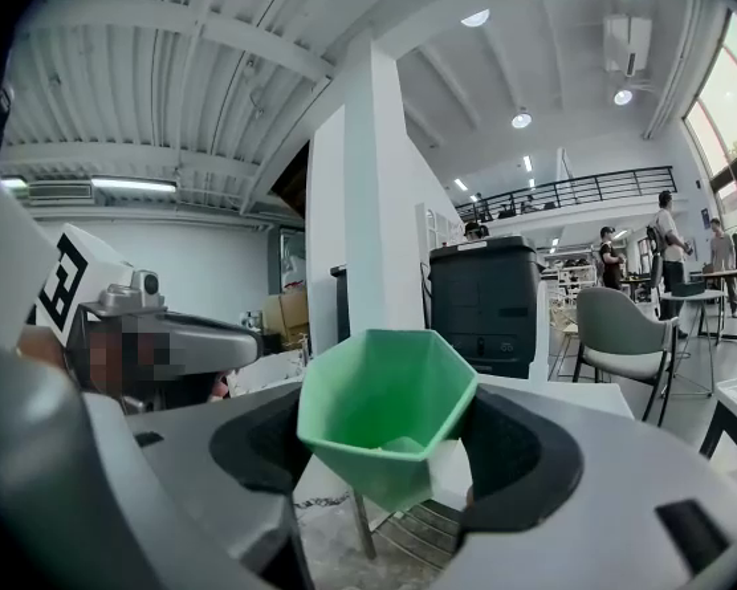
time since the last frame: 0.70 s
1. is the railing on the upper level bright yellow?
no, the railing up there is black.
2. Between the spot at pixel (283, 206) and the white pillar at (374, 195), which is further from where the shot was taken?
spot at pixel (283, 206)
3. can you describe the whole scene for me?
a grey and black gripper has a green angular cup between its jaws, seen through a wide fisheye view. behind it are a white pillar, a large dark bin-like container and a grey chair. a few people stand on the right below a balcony with a black railing.
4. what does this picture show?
a gripper holding a green faceted cup in a big white indoor space, with people and chairs off to the right.
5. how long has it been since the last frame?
it's been 0.70 s since the last frame.
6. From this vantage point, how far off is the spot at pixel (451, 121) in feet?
12.3
